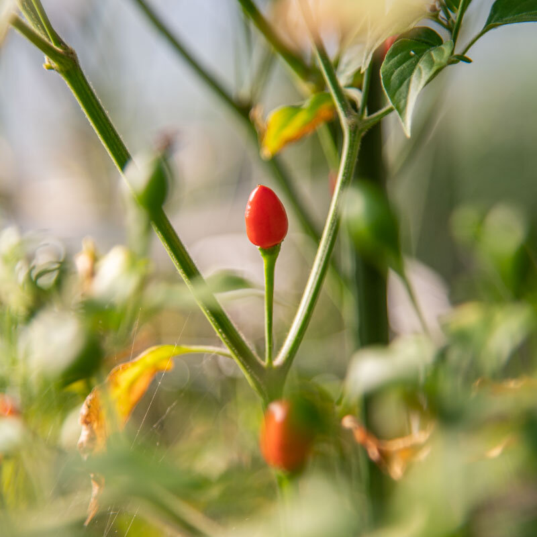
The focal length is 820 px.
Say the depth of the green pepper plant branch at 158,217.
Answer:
The depth is 13 cm.
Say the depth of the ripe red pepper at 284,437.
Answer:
The depth is 11 cm.
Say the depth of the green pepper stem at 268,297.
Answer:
The depth is 13 cm.
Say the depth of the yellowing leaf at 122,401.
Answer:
The depth is 15 cm.
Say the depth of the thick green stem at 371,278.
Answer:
The depth is 18 cm.
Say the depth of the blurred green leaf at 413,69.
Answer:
The depth is 12 cm.
